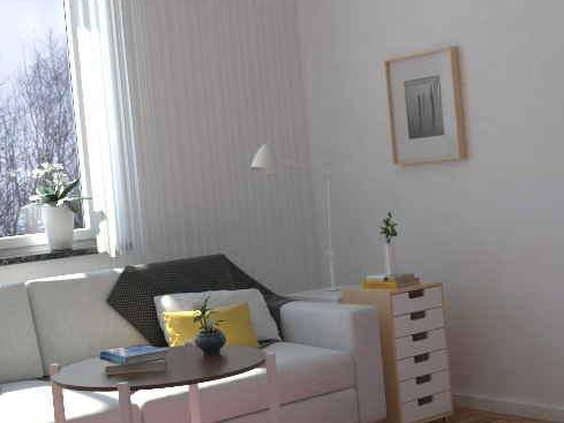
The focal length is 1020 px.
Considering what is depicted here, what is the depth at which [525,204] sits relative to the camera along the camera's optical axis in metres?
4.61

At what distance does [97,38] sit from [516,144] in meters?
1.99

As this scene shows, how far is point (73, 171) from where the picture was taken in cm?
504

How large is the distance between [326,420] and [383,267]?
52.0 inches

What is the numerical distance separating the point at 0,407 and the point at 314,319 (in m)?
1.48

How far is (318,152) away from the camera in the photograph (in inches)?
222

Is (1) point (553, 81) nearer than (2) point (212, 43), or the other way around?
(1) point (553, 81)

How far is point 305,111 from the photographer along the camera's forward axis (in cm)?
569

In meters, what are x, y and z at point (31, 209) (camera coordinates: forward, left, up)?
(4.89, 1.21, 0.01)

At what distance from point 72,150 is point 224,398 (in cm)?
176

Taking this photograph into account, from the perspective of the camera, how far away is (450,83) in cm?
482

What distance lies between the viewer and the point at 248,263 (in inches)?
209

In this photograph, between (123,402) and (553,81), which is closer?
(123,402)

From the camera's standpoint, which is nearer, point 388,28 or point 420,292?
point 420,292

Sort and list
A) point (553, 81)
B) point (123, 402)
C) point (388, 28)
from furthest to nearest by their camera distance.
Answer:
point (388, 28) → point (553, 81) → point (123, 402)

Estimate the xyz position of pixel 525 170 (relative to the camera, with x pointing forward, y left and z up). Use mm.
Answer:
(4594, -1079, 185)

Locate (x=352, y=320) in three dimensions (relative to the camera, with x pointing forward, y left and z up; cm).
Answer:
(432, -29, -46)

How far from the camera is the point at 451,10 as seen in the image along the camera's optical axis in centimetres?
483

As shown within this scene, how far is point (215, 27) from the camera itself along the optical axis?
520 cm

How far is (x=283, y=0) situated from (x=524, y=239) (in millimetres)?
1867

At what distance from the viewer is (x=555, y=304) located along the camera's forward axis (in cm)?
454

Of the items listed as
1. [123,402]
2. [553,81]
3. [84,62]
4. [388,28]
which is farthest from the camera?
[388,28]

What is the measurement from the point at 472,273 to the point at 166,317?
4.94 ft
